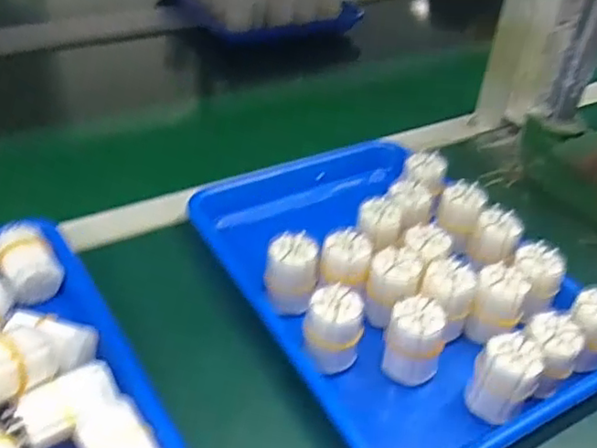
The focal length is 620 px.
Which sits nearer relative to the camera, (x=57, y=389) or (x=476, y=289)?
(x=57, y=389)

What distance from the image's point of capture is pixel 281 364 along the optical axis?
44.2cm

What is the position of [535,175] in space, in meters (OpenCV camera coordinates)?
(0.259, -0.054, 0.682)

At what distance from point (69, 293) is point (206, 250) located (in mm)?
112

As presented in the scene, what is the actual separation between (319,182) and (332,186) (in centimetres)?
1.4

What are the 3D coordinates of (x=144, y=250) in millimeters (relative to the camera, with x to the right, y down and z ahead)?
(-130, 22, 528)

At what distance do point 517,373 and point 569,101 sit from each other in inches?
15.46

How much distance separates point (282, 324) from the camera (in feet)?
1.52

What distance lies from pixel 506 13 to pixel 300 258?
1.377 ft

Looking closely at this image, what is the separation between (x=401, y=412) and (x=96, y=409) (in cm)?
22.6

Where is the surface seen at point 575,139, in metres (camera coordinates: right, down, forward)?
(0.295, -0.090, 0.663)

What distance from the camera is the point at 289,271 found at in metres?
0.47

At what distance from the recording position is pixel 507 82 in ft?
2.39

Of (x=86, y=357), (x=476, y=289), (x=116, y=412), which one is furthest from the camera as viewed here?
(x=476, y=289)

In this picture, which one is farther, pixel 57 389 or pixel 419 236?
pixel 419 236

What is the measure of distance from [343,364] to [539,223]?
33.6 cm

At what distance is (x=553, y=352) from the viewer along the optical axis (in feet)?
1.37

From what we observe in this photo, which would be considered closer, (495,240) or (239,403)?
(239,403)

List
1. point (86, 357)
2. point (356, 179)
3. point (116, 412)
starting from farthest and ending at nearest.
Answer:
point (356, 179)
point (86, 357)
point (116, 412)

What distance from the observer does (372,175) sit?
2.143 feet

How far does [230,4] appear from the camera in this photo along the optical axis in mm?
877

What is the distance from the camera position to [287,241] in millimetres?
479

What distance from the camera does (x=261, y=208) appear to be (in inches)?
23.96
